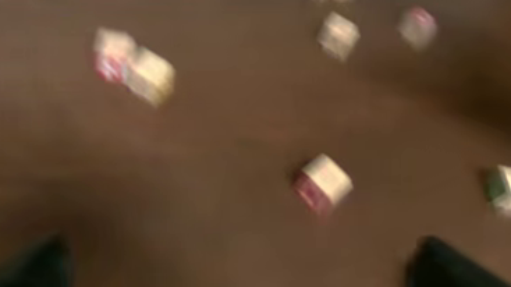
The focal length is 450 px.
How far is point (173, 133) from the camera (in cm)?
41.6
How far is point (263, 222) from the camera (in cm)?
38.0
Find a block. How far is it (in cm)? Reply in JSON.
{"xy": [323, 185], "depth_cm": 38.0}
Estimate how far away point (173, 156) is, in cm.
40.1
